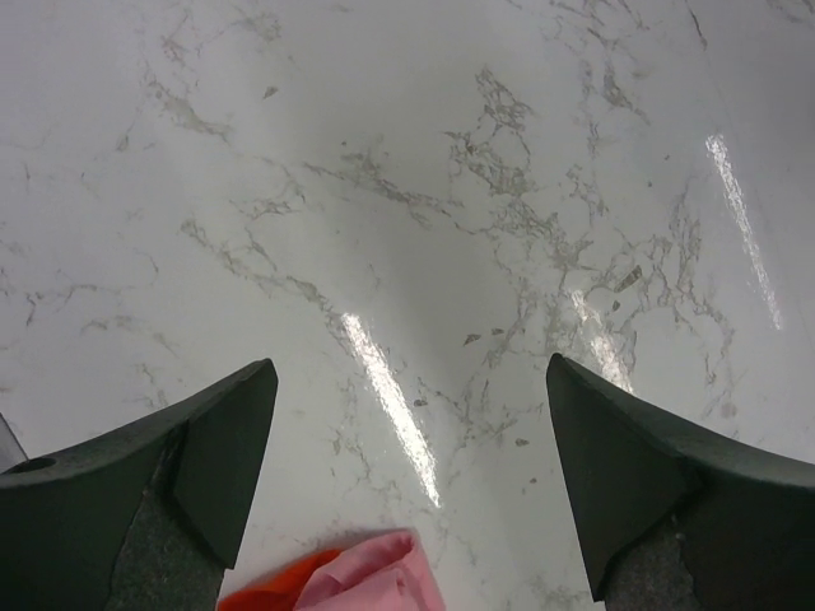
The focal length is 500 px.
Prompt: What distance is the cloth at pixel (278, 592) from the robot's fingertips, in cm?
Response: 32.2

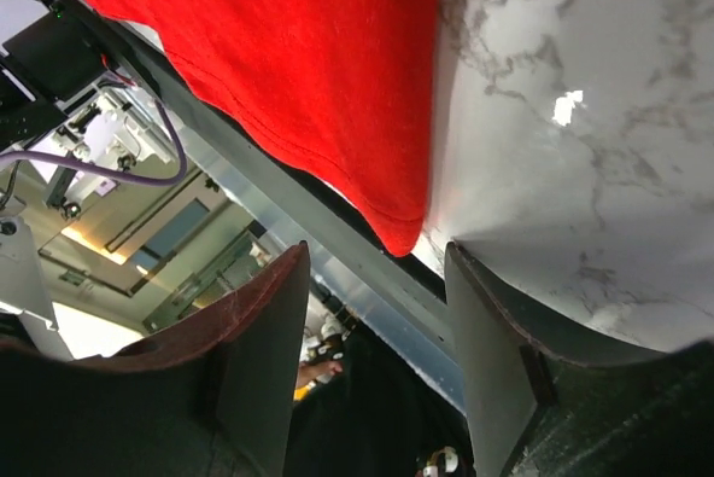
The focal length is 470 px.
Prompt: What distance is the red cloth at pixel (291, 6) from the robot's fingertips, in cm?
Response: 8.2

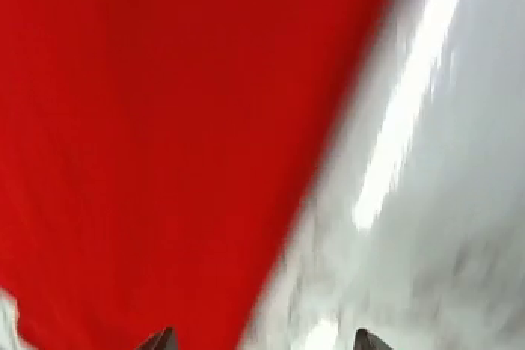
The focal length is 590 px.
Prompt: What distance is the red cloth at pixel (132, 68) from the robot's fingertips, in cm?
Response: 12.3

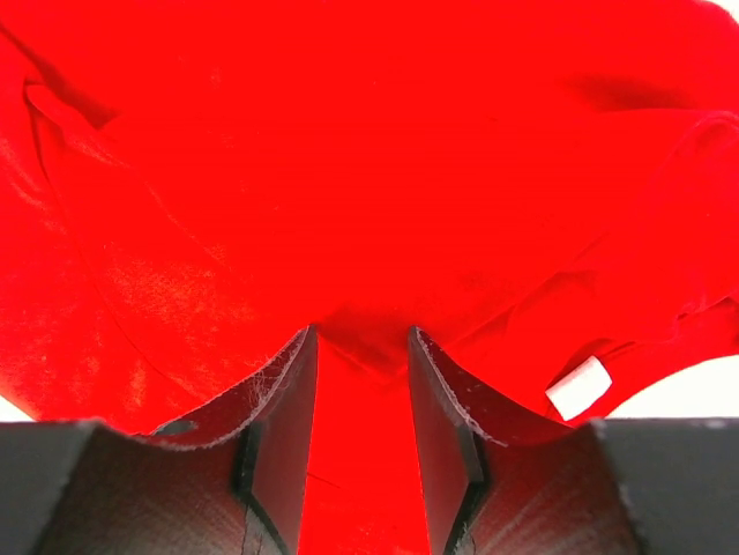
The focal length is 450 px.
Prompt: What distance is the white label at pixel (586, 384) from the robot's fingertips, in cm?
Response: 10.4

